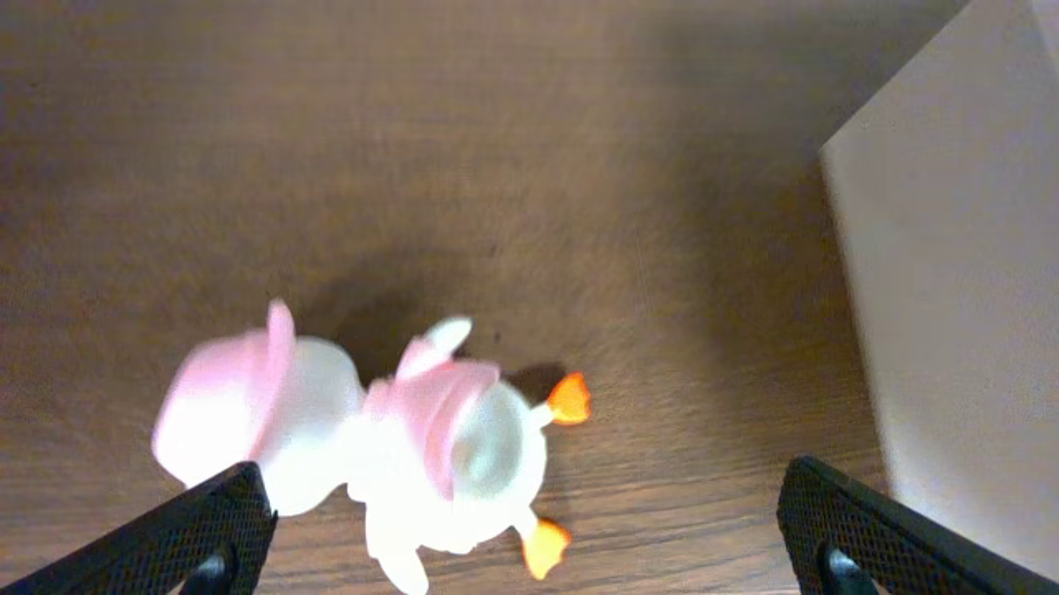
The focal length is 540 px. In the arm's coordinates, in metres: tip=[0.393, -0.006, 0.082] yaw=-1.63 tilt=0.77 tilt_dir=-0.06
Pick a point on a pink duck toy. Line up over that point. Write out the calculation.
Pink duck toy: at (427, 440)
Going straight down, the gripper lands at: (526, 482)
Offset right in the image ≈ -0.026 m
Offset up in the image ≈ 0.010 m
Image right, in the arm's axes = (cos(yaw), sin(yaw)) = (cos(-1.63), sin(-1.63)) = (-0.059, -0.998)
Image up, in the arm's axes = (-sin(yaw), cos(yaw)) = (0.998, -0.059)
Move = offset right × image right + offset up × image up = -0.026 × (-0.059, -0.998) + 0.010 × (0.998, -0.059) = (0.012, 0.025) m
Target = tip + move = (0.393, -0.006) + (0.012, 0.025) = (0.405, 0.019) m
Distance to move = √(0.012² + 0.025²) = 0.028 m
Lined up before moving (within 0.02 m)? 0.028 ≥ 0.02, so no
